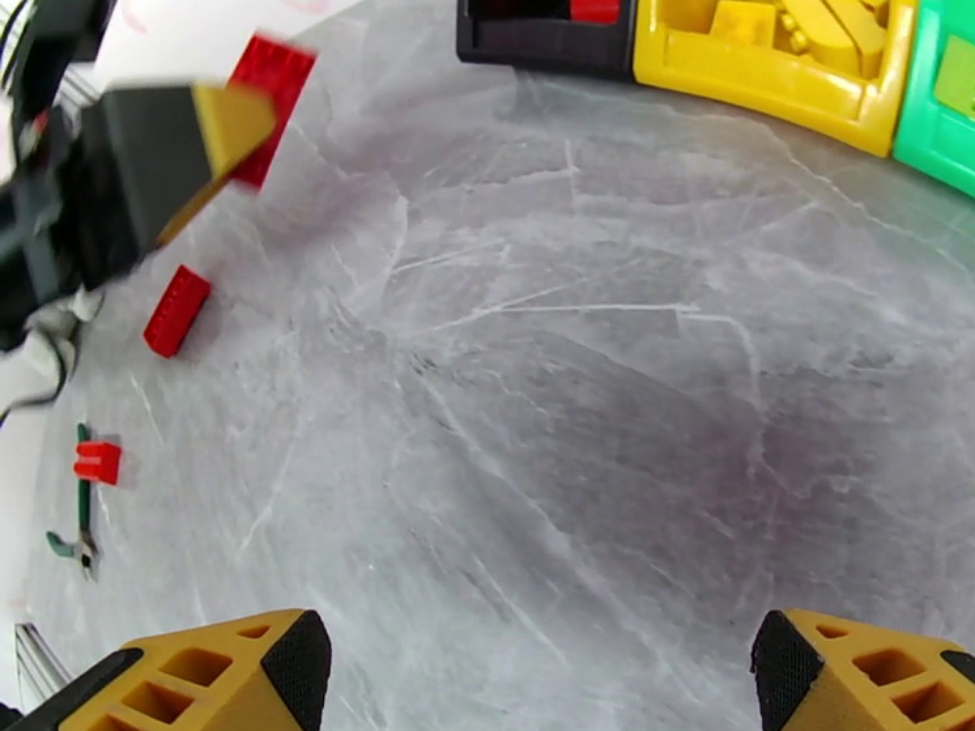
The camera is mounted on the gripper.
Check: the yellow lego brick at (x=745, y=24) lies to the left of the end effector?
nope
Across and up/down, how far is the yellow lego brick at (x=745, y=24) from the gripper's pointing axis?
10.2 cm to the right; 14.0 cm up
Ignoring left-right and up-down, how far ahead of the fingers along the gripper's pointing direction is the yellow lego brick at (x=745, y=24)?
21.5 cm
